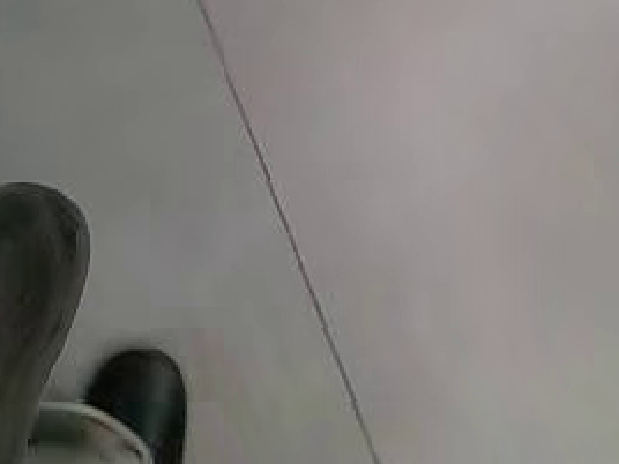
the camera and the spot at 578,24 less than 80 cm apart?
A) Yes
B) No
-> A)
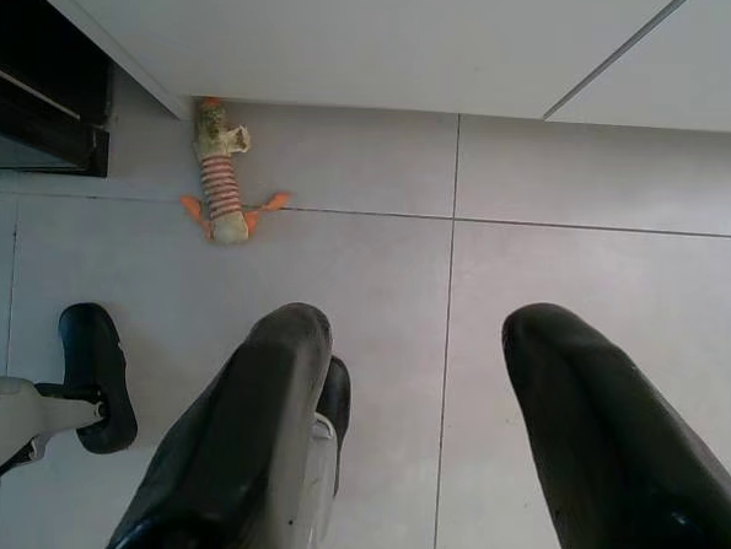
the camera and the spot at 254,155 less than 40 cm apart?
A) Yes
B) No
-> B)
